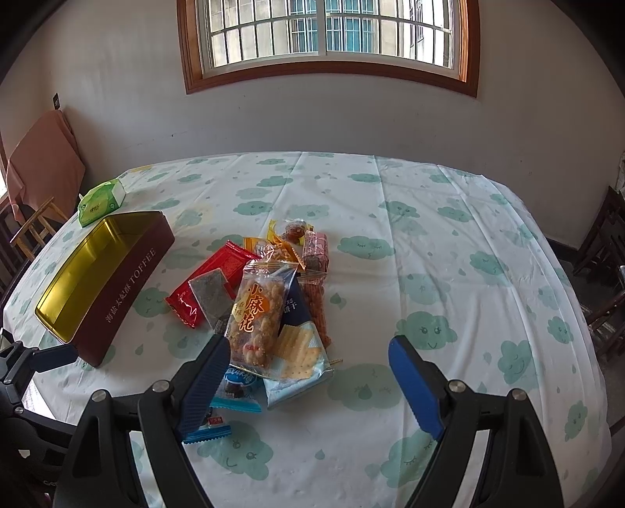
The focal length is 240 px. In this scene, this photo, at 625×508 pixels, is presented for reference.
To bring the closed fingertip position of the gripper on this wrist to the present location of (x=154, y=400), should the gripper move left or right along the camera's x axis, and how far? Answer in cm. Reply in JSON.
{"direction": "left", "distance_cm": 5.4}

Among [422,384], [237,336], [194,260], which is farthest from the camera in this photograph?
[194,260]

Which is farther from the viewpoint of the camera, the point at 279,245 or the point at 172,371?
the point at 279,245

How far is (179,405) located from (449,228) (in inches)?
15.31

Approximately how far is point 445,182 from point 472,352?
1.300ft

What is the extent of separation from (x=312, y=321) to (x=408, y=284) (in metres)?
0.13

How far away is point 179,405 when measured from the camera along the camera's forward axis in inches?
2.49

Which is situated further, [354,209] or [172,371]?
[354,209]

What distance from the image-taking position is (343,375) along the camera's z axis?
19.0 centimetres

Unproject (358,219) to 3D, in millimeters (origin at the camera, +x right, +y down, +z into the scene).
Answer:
(75, -74, 341)

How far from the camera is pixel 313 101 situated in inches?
37.87

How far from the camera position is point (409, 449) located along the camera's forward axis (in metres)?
0.14

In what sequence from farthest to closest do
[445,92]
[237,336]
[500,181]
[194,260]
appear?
1. [500,181]
2. [445,92]
3. [194,260]
4. [237,336]

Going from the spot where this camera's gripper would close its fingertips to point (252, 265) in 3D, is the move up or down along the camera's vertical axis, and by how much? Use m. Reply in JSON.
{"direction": "up", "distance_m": 0.041}

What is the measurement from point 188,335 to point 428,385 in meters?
0.22

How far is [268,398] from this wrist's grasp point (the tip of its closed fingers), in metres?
0.07

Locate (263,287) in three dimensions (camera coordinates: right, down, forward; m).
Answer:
(-0.037, 0.014, 0.197)

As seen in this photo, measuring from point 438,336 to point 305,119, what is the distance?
117.5cm

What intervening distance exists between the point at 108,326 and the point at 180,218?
0.766 ft

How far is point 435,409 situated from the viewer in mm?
63

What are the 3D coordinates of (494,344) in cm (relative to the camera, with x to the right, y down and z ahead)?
(19.9, 7.9, 19.0)

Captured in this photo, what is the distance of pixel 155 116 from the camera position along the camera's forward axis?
3.571ft

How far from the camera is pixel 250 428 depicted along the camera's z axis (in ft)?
0.52

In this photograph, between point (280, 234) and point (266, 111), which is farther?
point (266, 111)

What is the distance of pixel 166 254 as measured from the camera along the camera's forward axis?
0.31m

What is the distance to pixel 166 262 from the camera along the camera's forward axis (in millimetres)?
298

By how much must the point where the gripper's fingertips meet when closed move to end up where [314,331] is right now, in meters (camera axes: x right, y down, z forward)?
(0.004, 0.010, 0.051)
